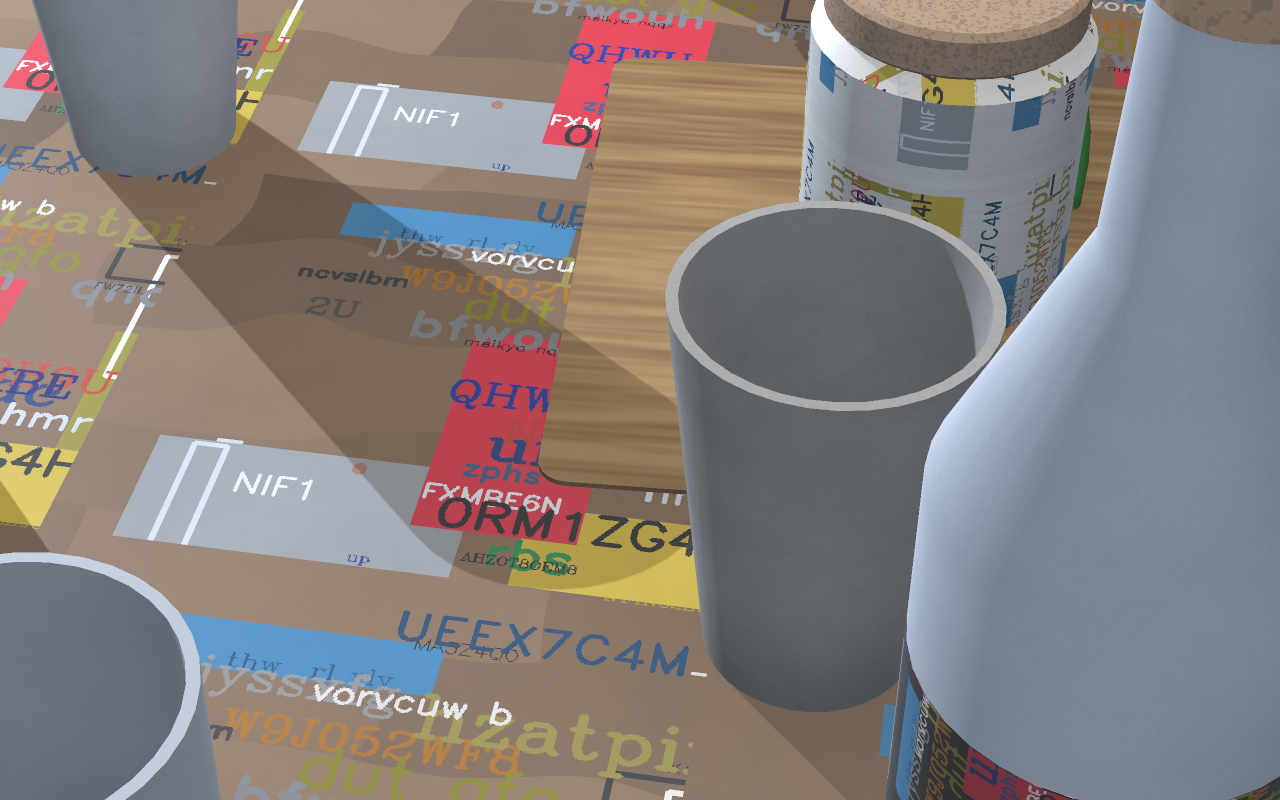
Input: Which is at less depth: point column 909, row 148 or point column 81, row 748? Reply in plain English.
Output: Going with point column 81, row 748.
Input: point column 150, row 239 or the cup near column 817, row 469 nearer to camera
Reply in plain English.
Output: The cup near column 817, row 469 is the nearer one.
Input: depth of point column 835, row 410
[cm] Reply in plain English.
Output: Around 54.1 cm.
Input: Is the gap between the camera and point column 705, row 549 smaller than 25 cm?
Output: No
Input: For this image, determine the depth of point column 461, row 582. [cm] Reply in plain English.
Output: Looks like 65.6 cm.
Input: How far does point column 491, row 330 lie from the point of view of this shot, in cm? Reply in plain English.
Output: It's 73.9 cm away.
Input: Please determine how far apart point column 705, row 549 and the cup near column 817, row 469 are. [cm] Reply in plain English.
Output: That's roughly 5.7 cm.
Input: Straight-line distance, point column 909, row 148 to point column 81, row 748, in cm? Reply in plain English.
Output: Roughly 28.3 cm.
